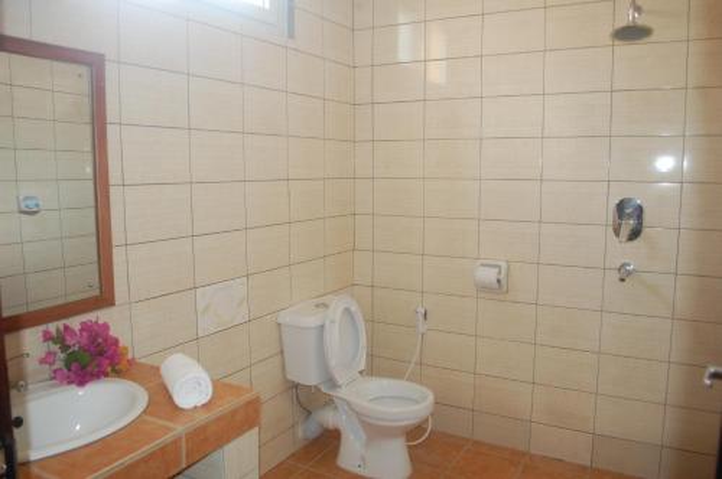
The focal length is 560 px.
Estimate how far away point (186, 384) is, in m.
1.635
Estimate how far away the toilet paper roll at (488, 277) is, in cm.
289.5
